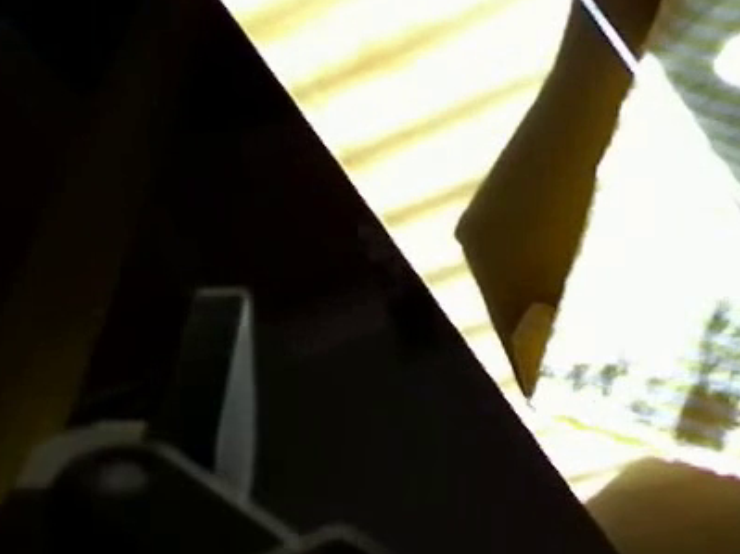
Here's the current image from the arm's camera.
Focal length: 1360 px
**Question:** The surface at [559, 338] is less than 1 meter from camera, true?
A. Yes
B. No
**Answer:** A.

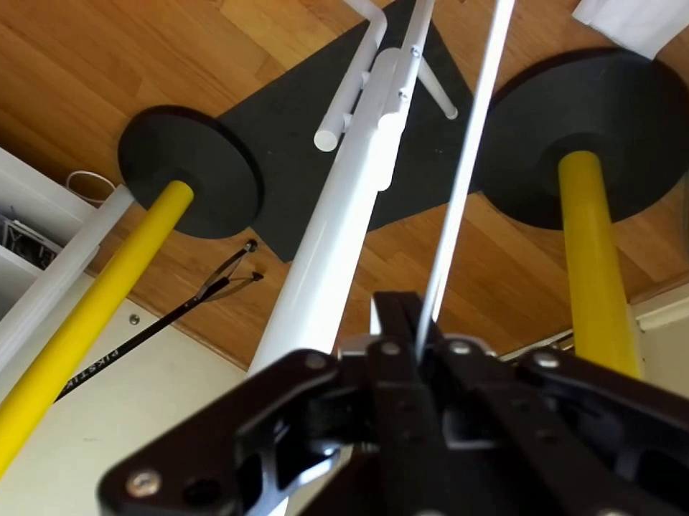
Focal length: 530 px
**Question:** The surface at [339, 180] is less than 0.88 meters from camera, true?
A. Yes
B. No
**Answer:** A.

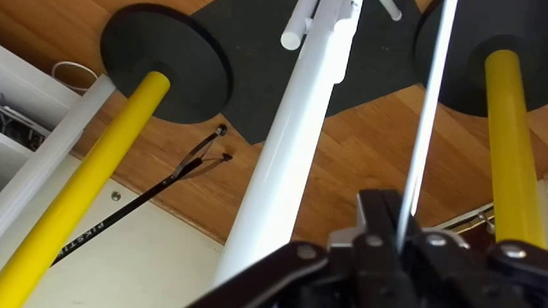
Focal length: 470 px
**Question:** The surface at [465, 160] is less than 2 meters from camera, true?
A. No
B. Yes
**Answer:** B.

